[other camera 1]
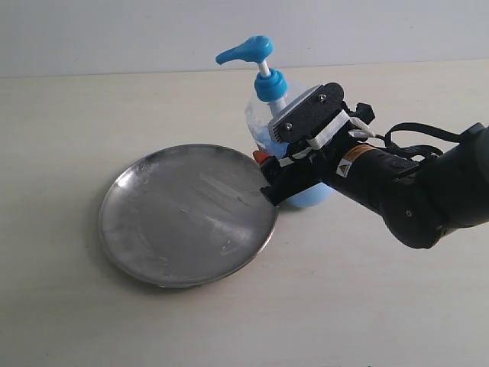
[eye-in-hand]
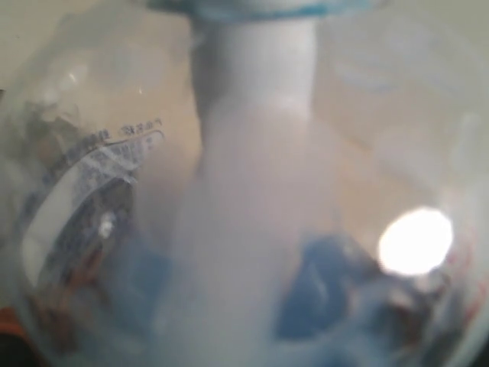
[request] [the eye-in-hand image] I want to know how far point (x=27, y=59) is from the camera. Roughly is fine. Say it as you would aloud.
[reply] three hundred thirty-six millimetres
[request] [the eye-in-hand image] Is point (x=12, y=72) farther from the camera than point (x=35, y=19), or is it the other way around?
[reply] point (x=35, y=19)
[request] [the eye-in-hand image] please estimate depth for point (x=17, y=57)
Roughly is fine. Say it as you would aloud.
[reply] three hundred thirty-five millimetres
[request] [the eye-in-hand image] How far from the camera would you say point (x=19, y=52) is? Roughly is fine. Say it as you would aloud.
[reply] three hundred forty-one millimetres
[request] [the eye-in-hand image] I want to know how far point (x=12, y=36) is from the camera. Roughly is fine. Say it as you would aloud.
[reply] three hundred fifty-five millimetres
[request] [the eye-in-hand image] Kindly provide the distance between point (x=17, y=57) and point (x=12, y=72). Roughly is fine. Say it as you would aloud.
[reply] twenty-four millimetres
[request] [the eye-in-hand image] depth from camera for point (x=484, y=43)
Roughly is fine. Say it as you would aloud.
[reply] three hundred fifty-one millimetres
